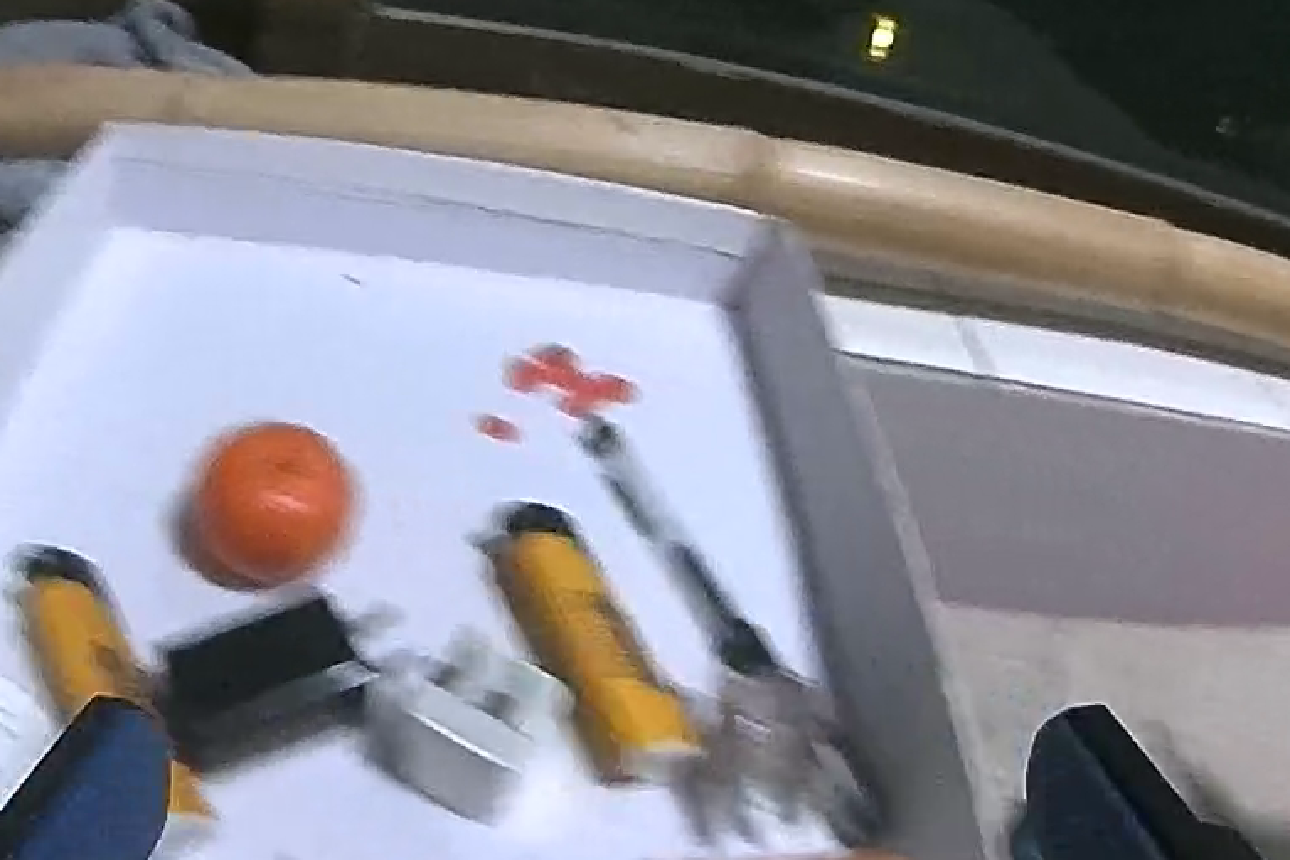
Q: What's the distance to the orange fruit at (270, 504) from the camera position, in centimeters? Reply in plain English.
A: Along the camera's viewing axis, the orange fruit at (270, 504) is 23.3 cm out.
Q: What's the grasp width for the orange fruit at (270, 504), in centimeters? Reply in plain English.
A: The orange fruit at (270, 504) has a width of 4.2 cm.
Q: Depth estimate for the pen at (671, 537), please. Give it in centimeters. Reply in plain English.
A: From the lens, the pen at (671, 537) is about 29.3 cm away.
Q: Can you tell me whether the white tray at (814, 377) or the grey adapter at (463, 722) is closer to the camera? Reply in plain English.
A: Weighing the white tray at (814, 377) against the grey adapter at (463, 722) for camera distance, the nearer is the grey adapter.
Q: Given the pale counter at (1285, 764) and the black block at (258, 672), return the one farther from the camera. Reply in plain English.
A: Between the black block at (258, 672) and the pale counter at (1285, 764), the one that lies farther from the camera is the pale counter.
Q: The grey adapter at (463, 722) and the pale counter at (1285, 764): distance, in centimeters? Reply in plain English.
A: As the crow flies, the grey adapter at (463, 722) to the pale counter at (1285, 764) is 25.5 cm.
